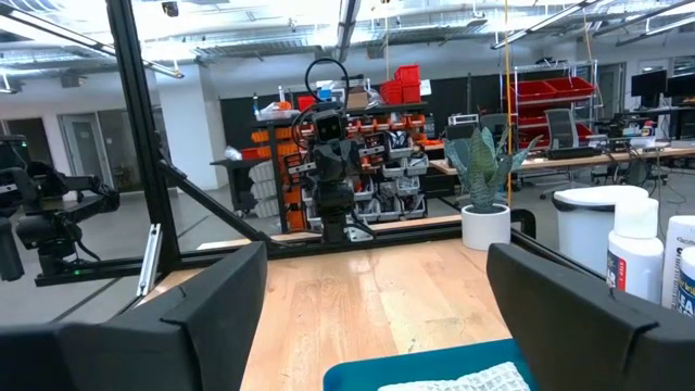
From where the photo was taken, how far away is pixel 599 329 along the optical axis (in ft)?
0.22

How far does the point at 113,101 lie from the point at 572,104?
20.441ft

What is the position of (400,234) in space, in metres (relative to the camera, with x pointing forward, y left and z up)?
(0.818, -0.118, -0.087)

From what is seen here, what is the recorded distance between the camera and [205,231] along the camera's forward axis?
394.1cm

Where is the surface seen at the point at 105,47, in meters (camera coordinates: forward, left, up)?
(4.724, 3.309, 2.028)

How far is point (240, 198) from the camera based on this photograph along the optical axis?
4027 millimetres

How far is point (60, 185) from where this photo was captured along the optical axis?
731mm

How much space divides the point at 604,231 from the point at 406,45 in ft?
13.04

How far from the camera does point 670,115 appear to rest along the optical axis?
4346 millimetres

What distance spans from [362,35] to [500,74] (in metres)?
2.03

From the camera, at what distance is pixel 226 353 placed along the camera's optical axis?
0.255 ft

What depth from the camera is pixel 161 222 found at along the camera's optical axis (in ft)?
2.39

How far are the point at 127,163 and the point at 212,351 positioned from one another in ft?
18.97

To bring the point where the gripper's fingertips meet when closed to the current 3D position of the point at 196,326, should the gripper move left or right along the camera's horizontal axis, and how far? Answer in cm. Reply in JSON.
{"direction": "left", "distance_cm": 3.9}

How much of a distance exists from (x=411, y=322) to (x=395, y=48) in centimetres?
515.4

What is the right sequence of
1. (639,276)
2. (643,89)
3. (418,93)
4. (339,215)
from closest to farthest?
(639,276) < (339,215) < (418,93) < (643,89)

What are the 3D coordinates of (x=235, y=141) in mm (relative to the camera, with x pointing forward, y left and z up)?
(4975, 1620, 777)

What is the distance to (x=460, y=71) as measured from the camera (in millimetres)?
5009

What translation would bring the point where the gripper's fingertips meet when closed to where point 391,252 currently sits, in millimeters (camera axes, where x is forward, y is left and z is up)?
(631, -78, -99)

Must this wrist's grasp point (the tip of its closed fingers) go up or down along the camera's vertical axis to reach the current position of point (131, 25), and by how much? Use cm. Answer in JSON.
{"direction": "up", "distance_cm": 35.5}

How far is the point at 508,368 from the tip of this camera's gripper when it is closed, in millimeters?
215

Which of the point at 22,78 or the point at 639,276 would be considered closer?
the point at 639,276

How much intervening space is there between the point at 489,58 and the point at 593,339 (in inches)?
222.14

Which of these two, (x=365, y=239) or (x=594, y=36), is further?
(x=594, y=36)

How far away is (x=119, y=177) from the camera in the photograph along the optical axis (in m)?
4.94

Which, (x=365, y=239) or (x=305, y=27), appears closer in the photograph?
(x=365, y=239)

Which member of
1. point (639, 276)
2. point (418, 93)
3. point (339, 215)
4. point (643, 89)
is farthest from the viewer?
point (643, 89)
